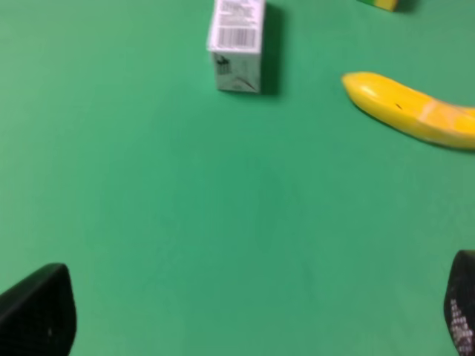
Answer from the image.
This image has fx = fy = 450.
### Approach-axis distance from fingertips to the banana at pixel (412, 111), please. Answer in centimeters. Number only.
27.5

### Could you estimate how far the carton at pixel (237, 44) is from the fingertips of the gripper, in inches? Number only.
11.1

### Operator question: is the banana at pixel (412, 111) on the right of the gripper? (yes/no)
yes

